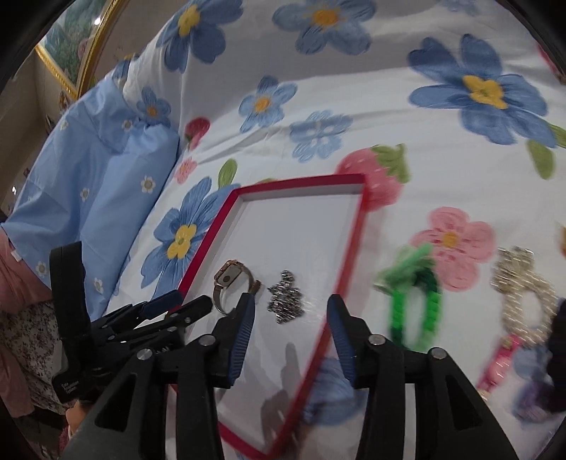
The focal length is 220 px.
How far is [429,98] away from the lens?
0.221 meters

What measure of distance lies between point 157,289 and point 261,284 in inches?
9.47

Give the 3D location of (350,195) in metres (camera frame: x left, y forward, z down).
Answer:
(-0.071, 0.239, -0.054)

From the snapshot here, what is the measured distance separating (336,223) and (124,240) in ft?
1.798

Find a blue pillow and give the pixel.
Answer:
(99, 184)

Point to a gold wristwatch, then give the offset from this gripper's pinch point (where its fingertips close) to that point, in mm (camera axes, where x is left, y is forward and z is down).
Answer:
[234, 283], offset (67, 129, 14)

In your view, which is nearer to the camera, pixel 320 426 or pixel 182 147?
pixel 320 426

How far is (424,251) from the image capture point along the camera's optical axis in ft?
0.464

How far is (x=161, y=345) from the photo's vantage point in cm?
11.9

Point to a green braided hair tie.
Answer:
(414, 297)

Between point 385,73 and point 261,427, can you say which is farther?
point 385,73

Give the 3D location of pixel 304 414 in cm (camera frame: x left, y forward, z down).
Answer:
(-1.3, 13.3, 13.7)

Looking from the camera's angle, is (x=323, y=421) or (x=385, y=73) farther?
(x=385, y=73)

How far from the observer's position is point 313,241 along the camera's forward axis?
0.760ft

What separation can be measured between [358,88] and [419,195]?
23.8 cm

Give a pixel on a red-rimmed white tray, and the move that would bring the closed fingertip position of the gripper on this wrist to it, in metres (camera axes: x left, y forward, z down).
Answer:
[348, 248], offset (-0.049, 0.047, -0.032)

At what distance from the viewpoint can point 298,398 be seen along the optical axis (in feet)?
0.420

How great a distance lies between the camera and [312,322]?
0.600ft

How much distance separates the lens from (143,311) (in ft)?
0.619

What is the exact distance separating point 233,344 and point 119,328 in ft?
0.551

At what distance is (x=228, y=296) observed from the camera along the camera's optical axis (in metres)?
0.250
